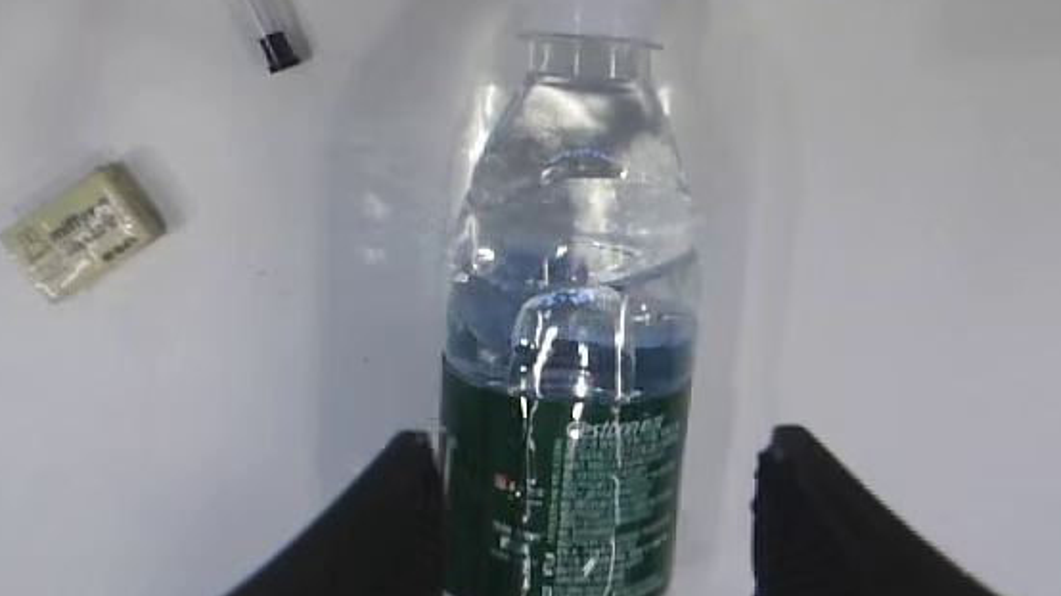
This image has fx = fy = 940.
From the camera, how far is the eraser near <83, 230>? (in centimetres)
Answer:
23.7
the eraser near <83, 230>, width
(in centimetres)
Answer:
2.2
